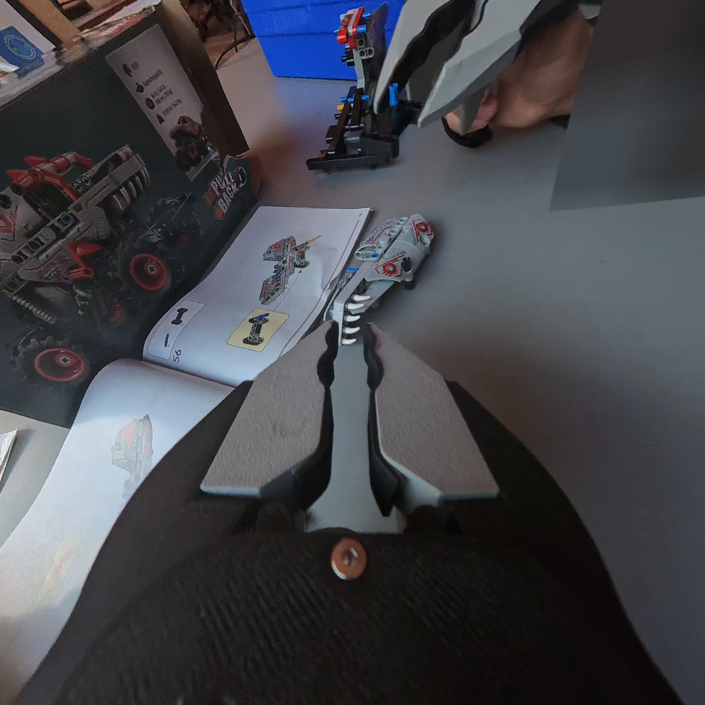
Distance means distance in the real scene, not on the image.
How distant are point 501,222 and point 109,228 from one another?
11.07 inches

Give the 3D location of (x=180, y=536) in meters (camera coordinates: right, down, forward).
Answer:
(-0.033, 0.035, 0.056)

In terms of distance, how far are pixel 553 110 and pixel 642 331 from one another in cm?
20.9

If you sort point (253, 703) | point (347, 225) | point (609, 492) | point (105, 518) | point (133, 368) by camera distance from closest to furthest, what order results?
1. point (253, 703)
2. point (609, 492)
3. point (105, 518)
4. point (133, 368)
5. point (347, 225)

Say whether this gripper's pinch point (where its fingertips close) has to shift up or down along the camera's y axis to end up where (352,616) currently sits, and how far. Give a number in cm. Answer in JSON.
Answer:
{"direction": "down", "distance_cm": 5.4}

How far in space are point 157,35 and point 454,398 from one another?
1.011 ft

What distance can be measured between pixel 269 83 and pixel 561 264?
0.564m

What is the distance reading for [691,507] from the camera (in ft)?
0.411

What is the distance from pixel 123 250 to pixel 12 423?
166 mm

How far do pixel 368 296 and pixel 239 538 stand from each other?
156 mm

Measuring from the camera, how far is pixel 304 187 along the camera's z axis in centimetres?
31.3

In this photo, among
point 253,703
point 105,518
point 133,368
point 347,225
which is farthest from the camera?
point 347,225

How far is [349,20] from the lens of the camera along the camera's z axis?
26.6cm

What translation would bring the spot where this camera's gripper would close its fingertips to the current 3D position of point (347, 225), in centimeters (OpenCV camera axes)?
(-0.4, -9.9, 11.2)

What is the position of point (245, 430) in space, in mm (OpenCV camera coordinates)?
(-28, 21, 78)

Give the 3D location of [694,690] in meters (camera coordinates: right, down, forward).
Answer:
(0.118, 0.116, 0.102)

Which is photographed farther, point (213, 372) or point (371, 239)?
point (371, 239)

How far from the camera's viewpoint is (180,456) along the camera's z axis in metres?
0.071

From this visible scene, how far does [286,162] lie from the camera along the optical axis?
0.348m

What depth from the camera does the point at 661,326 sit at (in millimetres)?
165

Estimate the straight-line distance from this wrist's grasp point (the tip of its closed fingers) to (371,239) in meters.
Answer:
0.105

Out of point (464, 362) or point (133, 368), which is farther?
point (133, 368)

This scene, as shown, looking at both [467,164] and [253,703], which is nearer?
[253,703]

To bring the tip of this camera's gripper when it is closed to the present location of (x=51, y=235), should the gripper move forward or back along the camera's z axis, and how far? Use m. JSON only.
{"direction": "forward", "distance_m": 0.020}

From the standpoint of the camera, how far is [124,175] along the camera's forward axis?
20.1 cm

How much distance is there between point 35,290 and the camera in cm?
17.0

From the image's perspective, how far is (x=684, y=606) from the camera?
11.2 cm
